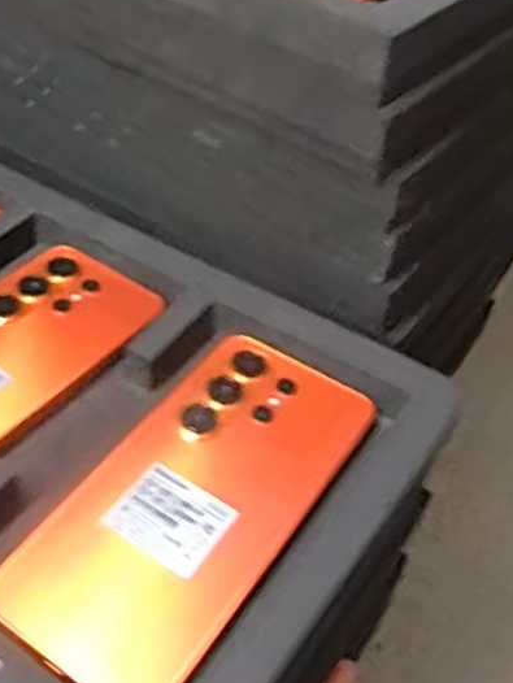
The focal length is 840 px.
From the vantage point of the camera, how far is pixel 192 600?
0.986 feet

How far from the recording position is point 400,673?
1230 mm

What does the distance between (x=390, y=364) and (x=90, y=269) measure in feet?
0.518

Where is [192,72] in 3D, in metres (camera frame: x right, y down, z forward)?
(-0.032, -0.135, 0.412)

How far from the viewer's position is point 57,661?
28.2 cm

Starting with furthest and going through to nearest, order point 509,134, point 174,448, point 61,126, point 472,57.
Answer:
point 509,134 → point 61,126 → point 472,57 → point 174,448

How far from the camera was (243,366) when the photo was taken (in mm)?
380

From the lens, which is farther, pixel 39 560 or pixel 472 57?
pixel 472 57

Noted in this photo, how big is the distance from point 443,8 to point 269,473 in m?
0.206

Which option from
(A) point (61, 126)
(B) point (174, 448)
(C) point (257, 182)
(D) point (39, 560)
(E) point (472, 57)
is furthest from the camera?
(A) point (61, 126)

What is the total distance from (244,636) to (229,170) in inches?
9.47

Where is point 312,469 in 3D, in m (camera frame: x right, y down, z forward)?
(0.022, 0.052, 0.349)

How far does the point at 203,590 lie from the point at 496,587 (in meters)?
1.128

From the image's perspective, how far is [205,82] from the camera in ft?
1.339

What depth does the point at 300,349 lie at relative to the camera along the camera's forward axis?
38.8 cm

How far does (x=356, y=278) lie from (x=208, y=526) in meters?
0.157

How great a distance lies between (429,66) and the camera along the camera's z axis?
0.362 metres

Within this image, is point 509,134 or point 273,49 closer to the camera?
point 273,49

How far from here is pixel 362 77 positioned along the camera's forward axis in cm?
34.2

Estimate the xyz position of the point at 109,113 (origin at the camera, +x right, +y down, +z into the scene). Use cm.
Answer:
(-8.6, -13.4, 48.0)

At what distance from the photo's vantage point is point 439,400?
0.365m

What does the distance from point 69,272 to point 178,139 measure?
96mm

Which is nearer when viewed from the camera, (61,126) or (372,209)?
(372,209)
